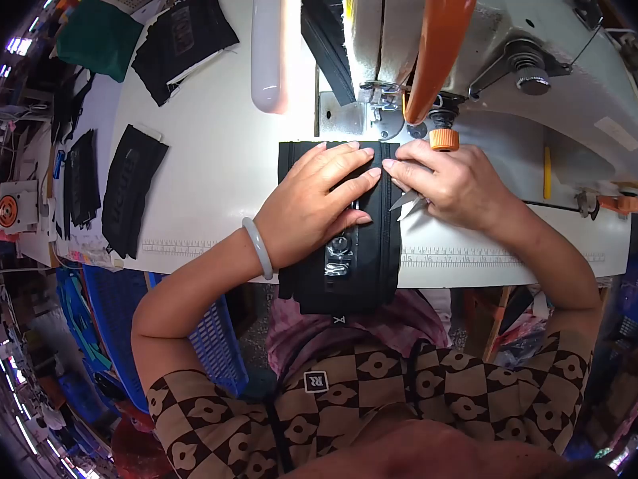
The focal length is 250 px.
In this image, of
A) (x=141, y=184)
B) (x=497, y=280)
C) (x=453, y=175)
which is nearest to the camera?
(x=453, y=175)

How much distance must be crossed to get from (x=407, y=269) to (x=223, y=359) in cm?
68.9

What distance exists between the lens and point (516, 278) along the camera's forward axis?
9.32 inches

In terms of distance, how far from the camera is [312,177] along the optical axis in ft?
0.749

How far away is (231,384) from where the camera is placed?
0.692 metres

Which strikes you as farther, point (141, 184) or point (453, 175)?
point (141, 184)

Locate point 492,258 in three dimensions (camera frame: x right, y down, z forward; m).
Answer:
(0.220, 0.023, 0.254)

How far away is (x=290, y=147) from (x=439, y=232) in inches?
7.75

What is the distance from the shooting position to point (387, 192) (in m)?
0.259

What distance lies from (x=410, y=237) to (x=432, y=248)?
0.100ft

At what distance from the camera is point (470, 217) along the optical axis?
20.1cm

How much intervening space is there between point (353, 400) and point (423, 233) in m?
0.208

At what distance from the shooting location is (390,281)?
0.890 ft

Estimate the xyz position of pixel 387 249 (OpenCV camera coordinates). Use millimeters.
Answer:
(75, 11, 264)

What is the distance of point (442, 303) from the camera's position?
0.465 m

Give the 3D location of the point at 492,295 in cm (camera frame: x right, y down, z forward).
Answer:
(48.2, 15.4, 54.4)

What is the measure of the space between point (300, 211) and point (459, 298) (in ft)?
3.443

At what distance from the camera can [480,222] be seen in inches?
8.02

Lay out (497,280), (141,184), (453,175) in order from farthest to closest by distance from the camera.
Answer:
(141,184), (497,280), (453,175)

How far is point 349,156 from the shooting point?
229mm

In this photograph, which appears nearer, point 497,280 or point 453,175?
point 453,175

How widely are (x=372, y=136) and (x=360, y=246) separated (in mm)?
123
